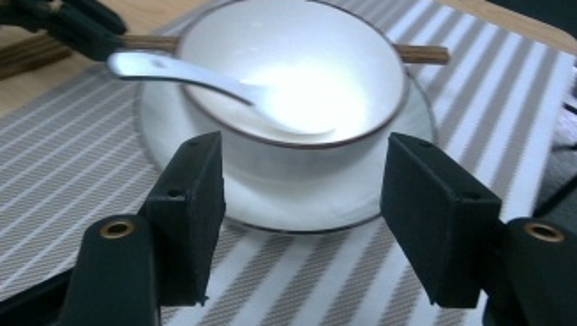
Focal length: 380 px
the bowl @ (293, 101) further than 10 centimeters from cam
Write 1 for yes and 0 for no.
1
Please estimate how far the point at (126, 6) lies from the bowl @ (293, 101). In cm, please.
around 21.2 centimeters
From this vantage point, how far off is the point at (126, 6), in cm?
around 32.5 centimeters
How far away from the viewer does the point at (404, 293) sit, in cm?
around 20.1 centimeters
